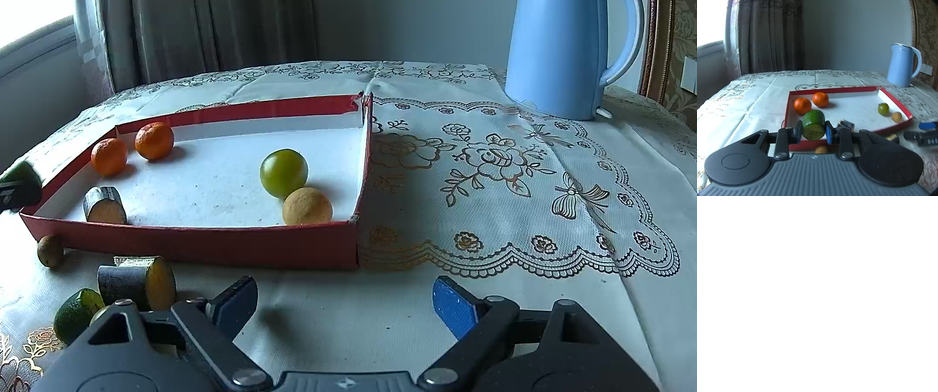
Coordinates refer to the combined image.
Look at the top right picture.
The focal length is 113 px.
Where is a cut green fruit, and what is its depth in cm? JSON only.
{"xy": [813, 127], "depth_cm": 12.8}
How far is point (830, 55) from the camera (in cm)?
120.7
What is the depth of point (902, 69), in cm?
44.8
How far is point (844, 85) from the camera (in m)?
0.47
